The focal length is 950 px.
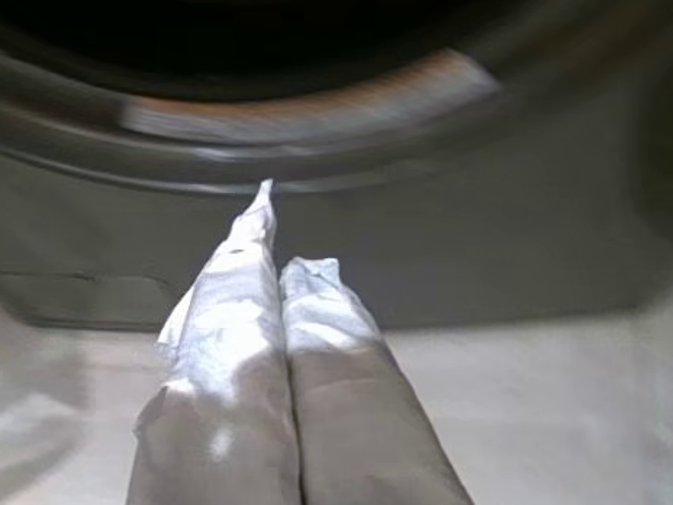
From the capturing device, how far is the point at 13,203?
688 millimetres

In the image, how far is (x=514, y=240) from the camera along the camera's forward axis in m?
0.760

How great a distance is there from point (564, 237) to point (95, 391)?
462mm

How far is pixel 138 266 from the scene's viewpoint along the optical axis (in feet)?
2.568

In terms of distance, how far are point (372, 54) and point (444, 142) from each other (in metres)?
0.078

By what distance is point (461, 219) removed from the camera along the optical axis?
727 millimetres

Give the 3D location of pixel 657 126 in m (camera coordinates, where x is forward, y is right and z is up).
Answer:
(0.632, 0.194, 0.076)

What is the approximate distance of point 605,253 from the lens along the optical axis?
790 millimetres

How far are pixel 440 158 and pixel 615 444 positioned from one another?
36.1 cm

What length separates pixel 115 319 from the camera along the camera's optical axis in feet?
2.947

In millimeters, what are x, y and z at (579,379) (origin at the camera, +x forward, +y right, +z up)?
(893, 214, -117)

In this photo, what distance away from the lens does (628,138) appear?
64.3 cm

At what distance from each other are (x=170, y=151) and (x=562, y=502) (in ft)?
1.524

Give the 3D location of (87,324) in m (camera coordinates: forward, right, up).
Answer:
(0.911, -0.250, -0.071)

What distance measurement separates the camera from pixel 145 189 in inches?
26.40

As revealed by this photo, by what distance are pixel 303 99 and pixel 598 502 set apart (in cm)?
45.3

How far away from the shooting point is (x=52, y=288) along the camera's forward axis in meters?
0.830

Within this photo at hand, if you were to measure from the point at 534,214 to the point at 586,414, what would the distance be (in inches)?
9.67
